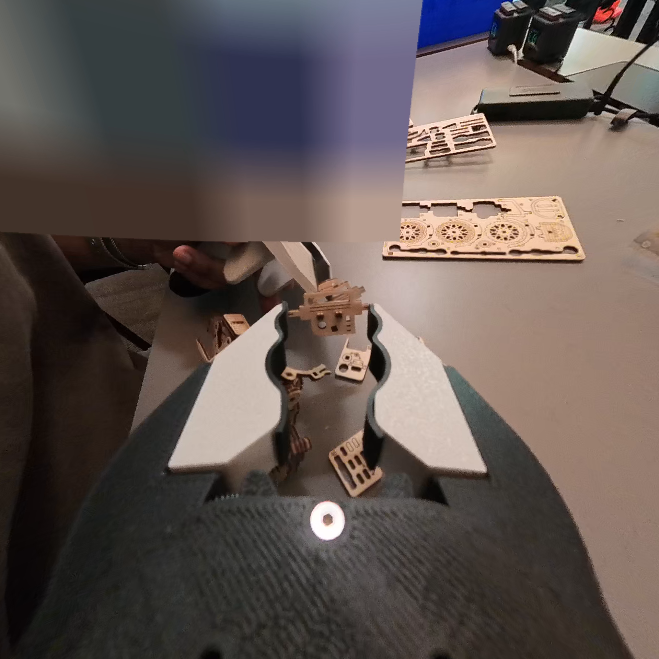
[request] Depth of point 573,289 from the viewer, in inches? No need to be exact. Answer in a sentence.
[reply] The z-distance from the camera to point 573,289 is 9 inches.
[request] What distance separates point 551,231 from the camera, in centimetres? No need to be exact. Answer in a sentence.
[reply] In camera coordinates, point 551,231 has a depth of 25 centimetres.
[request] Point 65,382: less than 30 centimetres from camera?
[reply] Yes.
